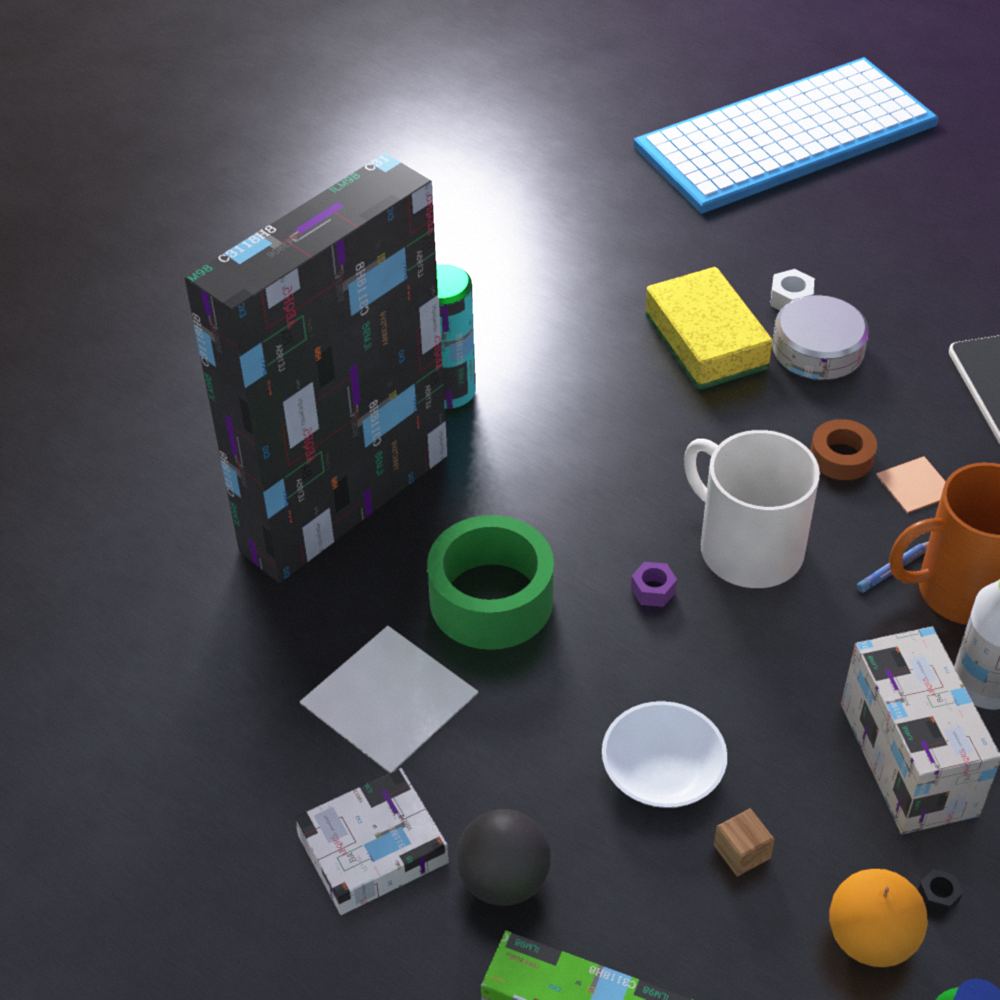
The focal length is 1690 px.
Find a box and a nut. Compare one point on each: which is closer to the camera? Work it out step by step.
Box: at (371, 840), depth ~ 120.5 cm
Nut: at (653, 593), depth ~ 136.6 cm
Comparison: 120.5 < 136.6
Answer: box
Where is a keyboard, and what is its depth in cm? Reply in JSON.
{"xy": [783, 134], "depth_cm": 177.4}
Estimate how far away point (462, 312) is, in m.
1.45
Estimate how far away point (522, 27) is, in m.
1.95
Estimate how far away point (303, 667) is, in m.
1.34
